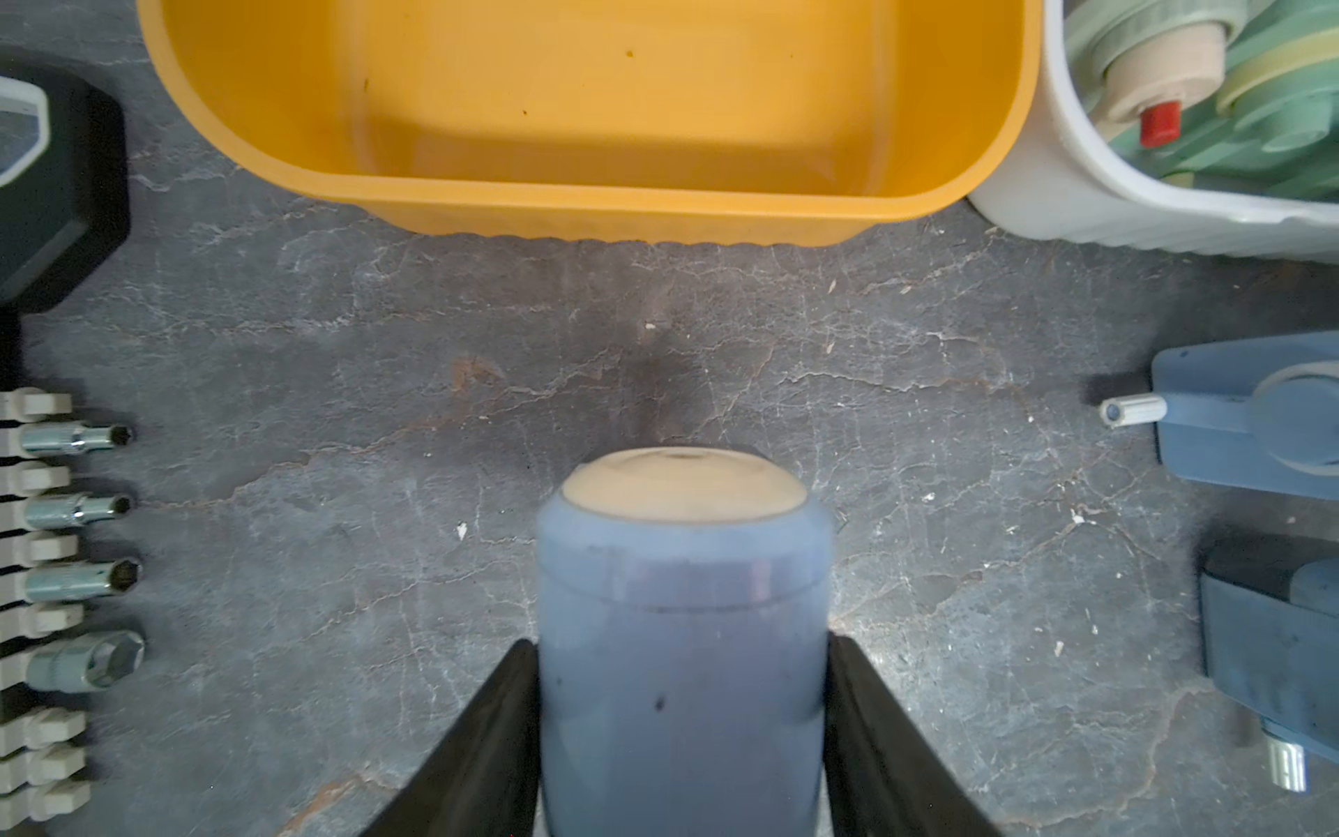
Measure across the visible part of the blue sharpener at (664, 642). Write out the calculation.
Real size: about 4.9 cm
Edge pixels: (539, 642), (827, 642)
Size in the image = 827 - 539 = 288 px
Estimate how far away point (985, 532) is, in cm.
20.6
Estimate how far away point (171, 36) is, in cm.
11.5
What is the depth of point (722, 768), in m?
0.070
